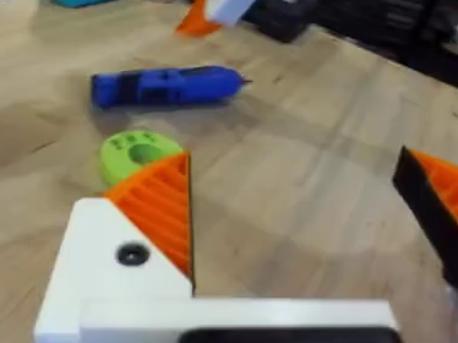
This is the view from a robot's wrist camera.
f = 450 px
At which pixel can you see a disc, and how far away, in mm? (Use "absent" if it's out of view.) [140, 154], 443 mm
